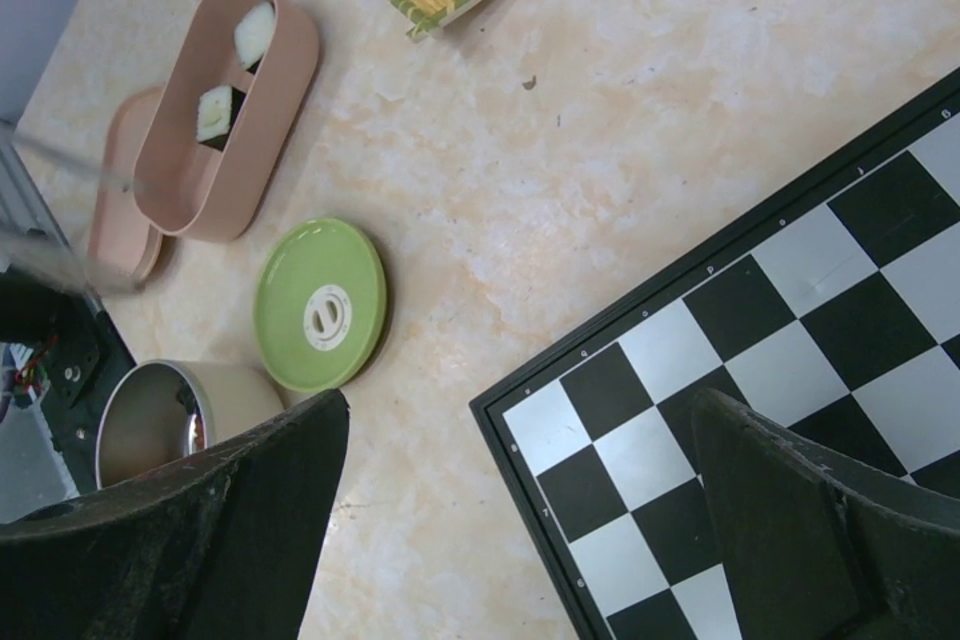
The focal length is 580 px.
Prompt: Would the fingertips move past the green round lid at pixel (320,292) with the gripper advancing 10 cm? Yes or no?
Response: No.

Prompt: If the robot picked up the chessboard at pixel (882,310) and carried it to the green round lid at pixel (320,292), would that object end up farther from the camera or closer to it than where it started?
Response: farther

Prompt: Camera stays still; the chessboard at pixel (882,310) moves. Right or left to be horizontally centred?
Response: left

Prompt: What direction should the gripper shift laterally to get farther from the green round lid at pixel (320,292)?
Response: right

